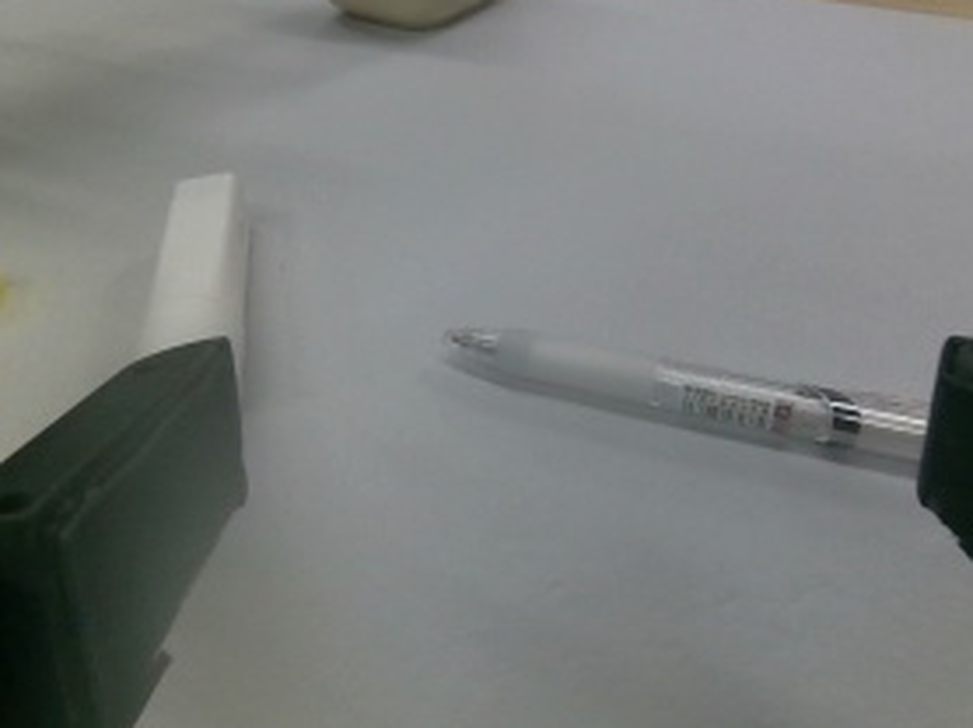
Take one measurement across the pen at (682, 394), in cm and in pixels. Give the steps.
Physical span ≈ 1.3 cm
Edge pixels: (678, 421), (688, 366)
Span in the image = √((688 - 678)² + (421 - 366)²) = 56 px
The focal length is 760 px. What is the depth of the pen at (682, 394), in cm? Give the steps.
Distance = focal length × physical span / span in the image = 760 × 1.3 / 56 = 17.6 cm
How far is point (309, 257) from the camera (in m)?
0.23
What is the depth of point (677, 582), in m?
0.14
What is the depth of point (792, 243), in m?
0.22
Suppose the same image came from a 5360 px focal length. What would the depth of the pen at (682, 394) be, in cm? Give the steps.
Distance = focal length × physical span / span in the image = 5360 × 1.3 / 56 = 124.4 cm
